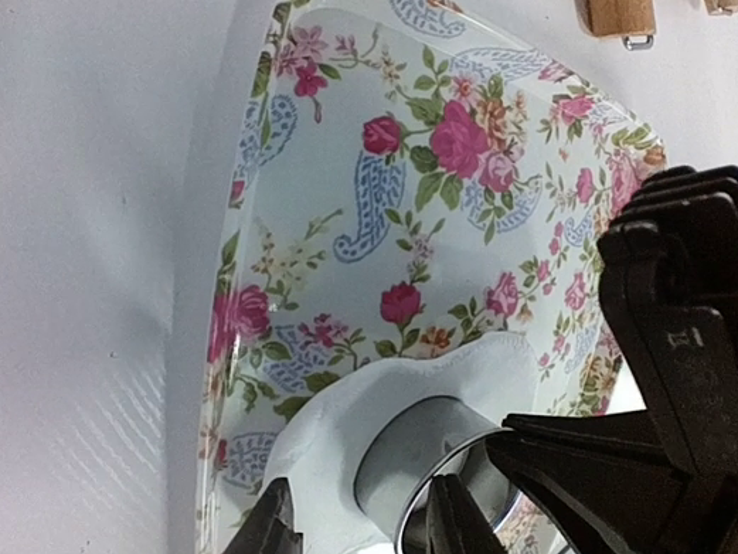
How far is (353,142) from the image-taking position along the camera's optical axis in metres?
0.135

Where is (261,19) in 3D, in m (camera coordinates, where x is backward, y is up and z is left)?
(-0.114, 0.068, 0.029)

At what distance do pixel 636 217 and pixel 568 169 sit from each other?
13.5 cm

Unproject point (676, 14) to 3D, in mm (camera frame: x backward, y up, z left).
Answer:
(-224, 158, -190)

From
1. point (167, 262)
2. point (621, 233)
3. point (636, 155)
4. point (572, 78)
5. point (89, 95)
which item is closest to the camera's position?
point (621, 233)

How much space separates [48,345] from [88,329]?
12 millimetres

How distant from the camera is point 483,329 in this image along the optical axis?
18.2 cm

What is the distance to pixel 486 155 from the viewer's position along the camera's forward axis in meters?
0.162

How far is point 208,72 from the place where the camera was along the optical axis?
4.37 inches

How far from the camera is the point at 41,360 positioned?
106 mm

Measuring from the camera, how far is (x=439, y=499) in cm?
8.6

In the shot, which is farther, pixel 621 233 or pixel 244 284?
pixel 244 284

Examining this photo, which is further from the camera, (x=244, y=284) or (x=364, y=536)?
(x=364, y=536)

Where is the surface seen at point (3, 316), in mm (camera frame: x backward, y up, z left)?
(-98, -11, 92)

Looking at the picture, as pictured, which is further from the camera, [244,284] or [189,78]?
[244,284]

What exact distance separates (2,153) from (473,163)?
143 mm

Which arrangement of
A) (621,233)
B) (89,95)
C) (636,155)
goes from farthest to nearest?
(636,155)
(89,95)
(621,233)

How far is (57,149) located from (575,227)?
19.7 cm

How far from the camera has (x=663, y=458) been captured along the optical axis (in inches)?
4.30

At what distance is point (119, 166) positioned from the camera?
0.347 ft

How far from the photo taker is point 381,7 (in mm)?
123

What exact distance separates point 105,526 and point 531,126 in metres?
0.206

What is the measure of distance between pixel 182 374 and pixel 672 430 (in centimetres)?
12.0
